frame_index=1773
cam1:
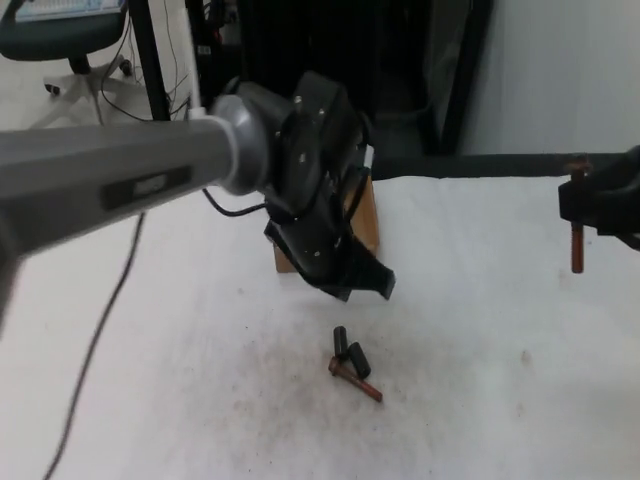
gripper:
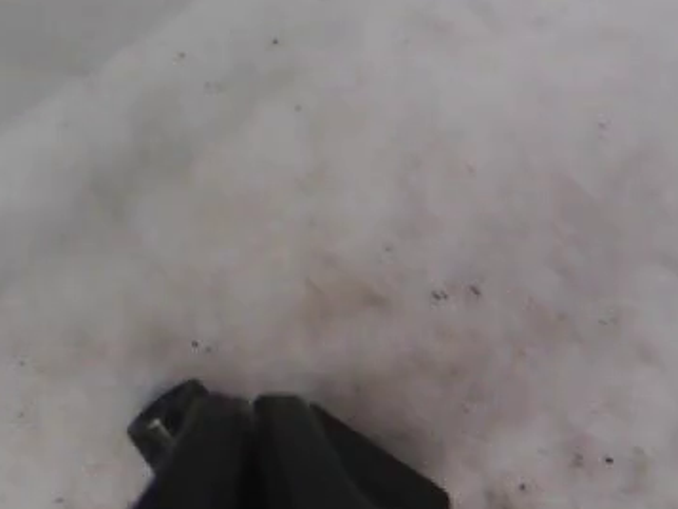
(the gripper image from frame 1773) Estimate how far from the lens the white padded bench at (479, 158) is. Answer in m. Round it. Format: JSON {"result_m": 0.22}
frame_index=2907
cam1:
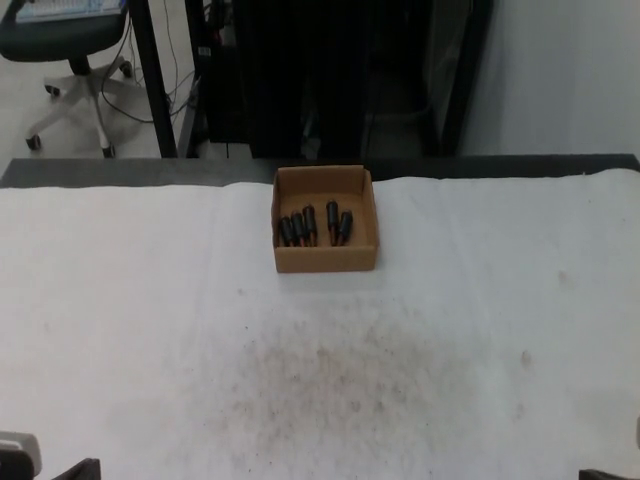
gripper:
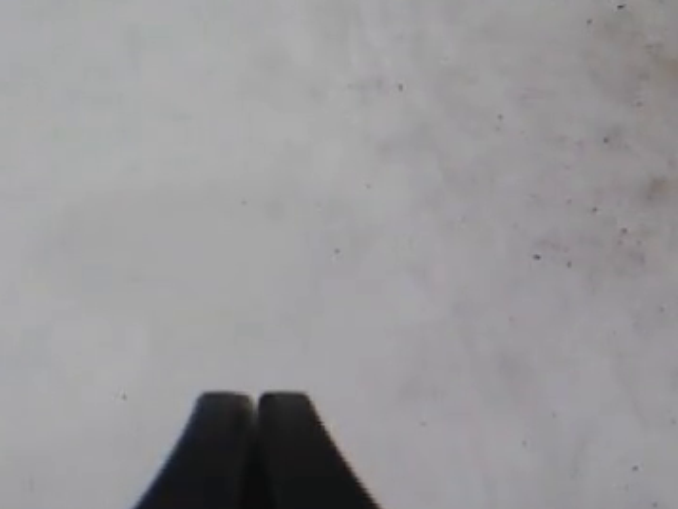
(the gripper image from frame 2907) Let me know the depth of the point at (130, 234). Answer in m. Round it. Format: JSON {"result_m": 0.23}
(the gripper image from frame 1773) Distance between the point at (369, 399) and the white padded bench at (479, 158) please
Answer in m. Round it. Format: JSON {"result_m": 0.06}
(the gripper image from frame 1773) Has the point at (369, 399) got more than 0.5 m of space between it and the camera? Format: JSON {"result": false}
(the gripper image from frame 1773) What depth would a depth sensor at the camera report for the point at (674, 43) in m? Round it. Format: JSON {"result_m": 0.23}
